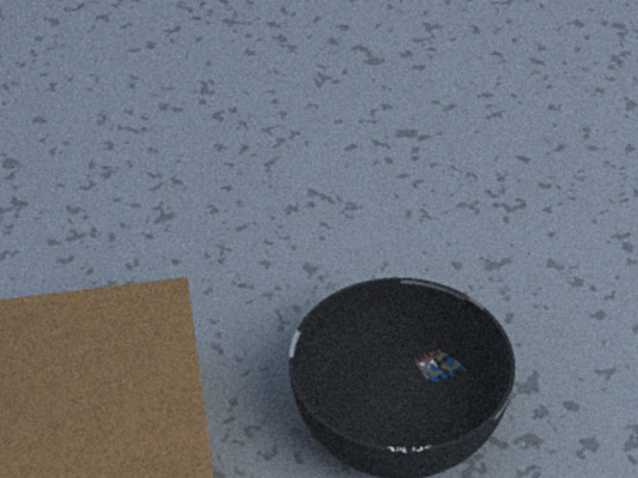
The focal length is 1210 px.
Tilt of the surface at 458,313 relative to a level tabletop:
82 deg
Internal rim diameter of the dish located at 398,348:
7.3 cm
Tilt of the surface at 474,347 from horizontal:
70 deg
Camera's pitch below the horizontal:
45 deg
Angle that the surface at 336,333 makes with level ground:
71 deg
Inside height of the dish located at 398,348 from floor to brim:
2.5 cm
